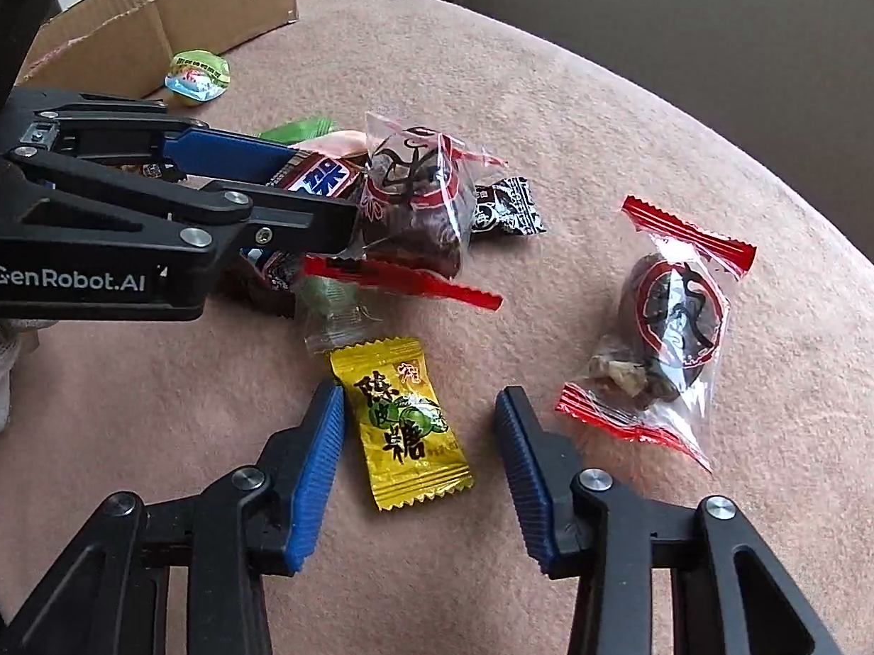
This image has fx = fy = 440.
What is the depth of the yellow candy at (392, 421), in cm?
11.7
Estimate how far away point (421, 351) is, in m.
0.127
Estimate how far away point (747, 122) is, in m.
0.461
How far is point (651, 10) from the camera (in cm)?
46.8
